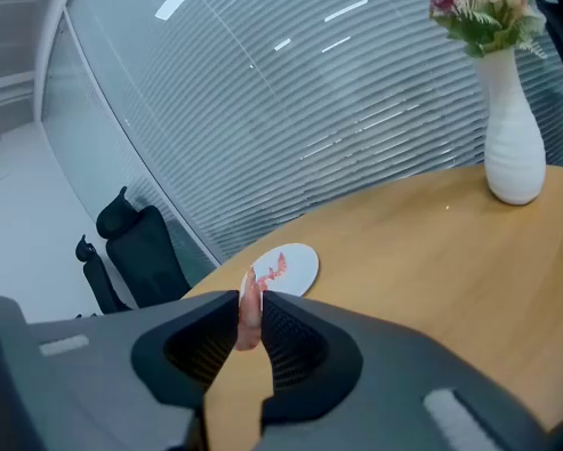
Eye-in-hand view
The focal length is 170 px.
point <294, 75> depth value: 31.8 cm.
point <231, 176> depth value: 50.9 cm.
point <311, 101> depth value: 34.9 cm.
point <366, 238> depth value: 29.8 cm.
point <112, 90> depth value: 34.3 cm.
